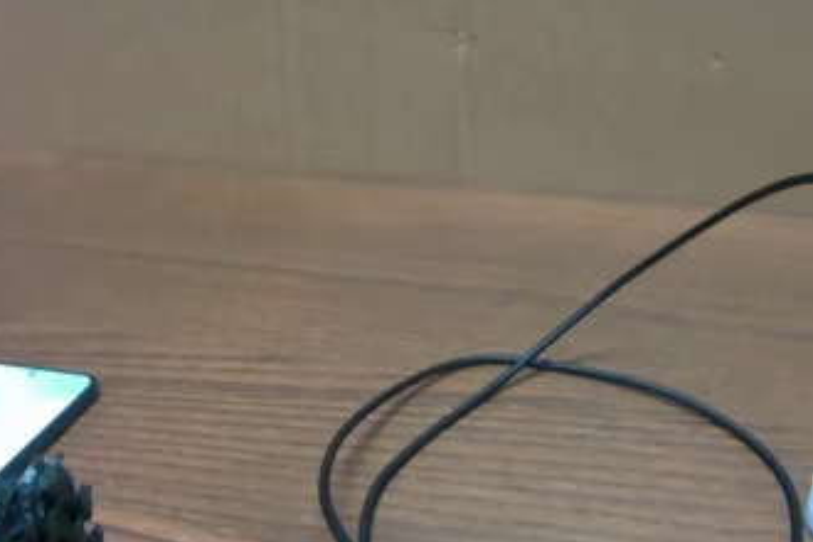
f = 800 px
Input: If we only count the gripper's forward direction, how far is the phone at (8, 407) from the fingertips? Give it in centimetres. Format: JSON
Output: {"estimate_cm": 24.0}
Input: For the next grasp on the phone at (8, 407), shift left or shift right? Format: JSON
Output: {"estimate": "left"}
